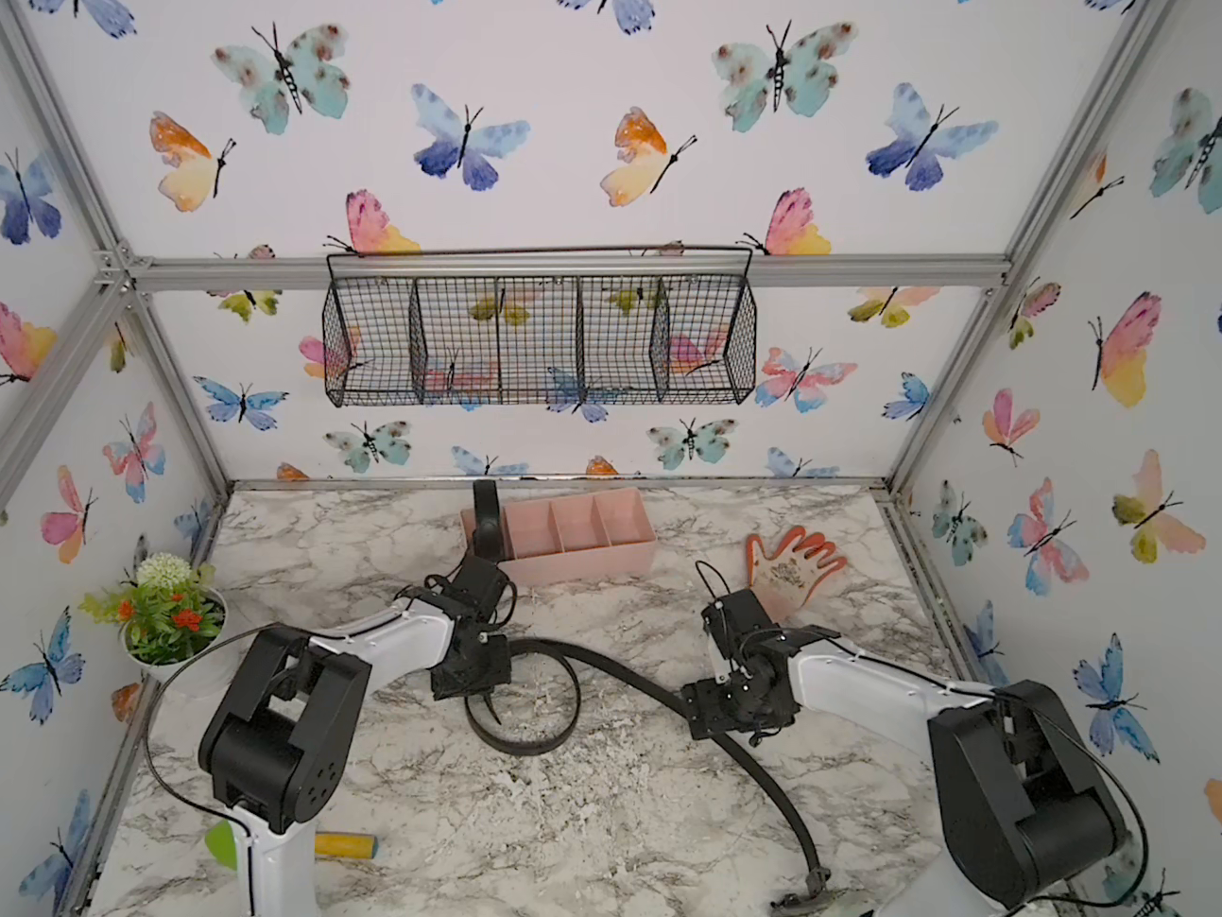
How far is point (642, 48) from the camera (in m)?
0.773
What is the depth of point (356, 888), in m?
0.825
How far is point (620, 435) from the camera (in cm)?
122.5
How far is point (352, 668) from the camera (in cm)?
53.3
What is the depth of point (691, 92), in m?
0.813
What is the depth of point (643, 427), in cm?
121.3
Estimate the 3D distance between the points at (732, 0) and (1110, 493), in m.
0.682
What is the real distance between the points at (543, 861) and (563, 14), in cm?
94.1
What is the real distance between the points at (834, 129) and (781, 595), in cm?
61.1
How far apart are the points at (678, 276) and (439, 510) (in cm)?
51.9
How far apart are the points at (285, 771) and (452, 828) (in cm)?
40.5
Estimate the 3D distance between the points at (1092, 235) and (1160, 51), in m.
0.190
